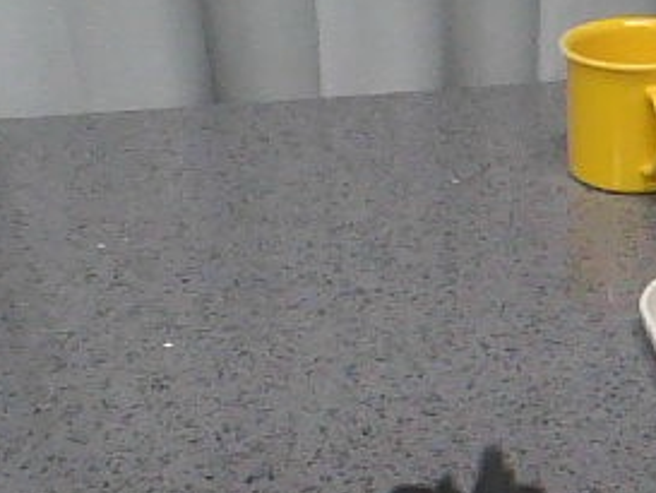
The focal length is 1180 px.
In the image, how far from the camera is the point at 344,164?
2.136 ft

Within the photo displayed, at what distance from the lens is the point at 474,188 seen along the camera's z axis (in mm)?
607

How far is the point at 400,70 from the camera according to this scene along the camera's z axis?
752mm

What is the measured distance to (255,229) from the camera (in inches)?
22.97

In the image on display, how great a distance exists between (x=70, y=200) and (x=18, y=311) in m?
0.119

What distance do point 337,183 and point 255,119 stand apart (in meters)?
0.120

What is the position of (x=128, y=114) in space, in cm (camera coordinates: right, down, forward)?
(-12.0, -8.0, 74.8)

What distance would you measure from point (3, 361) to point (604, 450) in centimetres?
24.3

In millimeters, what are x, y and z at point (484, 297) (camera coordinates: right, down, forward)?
(67, 22, 504)

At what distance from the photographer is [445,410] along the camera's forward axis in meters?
0.428

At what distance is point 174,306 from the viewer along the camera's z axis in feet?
1.704

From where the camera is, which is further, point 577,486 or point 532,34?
point 532,34

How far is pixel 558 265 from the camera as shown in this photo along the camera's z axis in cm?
52.3

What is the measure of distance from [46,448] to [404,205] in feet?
0.765

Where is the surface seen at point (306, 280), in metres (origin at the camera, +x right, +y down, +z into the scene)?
(-0.010, 0.015, 0.532)

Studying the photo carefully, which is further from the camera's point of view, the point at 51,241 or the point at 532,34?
the point at 532,34

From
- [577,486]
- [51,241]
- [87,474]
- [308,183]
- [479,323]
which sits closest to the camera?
[577,486]

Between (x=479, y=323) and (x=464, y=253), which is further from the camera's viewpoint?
(x=464, y=253)

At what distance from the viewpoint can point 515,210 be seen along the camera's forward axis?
579mm

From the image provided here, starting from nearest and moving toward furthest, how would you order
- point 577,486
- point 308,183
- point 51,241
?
point 577,486
point 51,241
point 308,183

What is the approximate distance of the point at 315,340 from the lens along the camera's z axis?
483 millimetres

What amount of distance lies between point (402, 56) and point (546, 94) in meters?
0.094

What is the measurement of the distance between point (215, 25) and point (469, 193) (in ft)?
0.761
